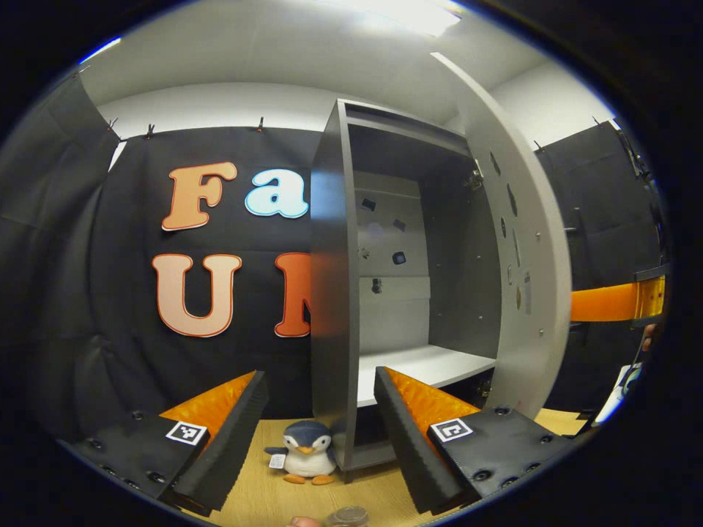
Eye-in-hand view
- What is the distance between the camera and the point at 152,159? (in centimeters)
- 62.4 cm
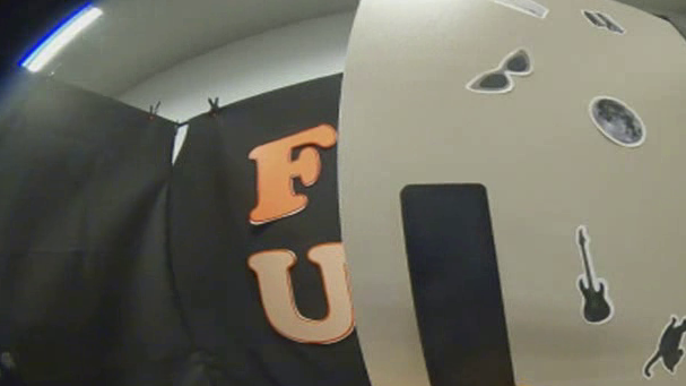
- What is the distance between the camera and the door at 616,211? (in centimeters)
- 12.5 cm
